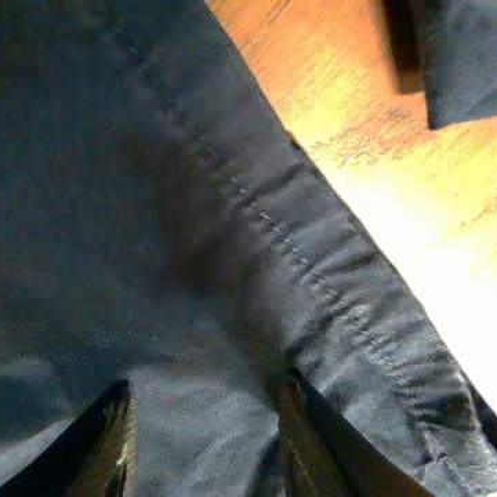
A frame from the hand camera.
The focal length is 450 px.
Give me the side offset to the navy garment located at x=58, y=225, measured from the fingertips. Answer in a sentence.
My estimate is 0.022 m to the left.
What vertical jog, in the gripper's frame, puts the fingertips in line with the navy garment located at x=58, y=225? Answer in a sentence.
Offset is 0.045 m up.
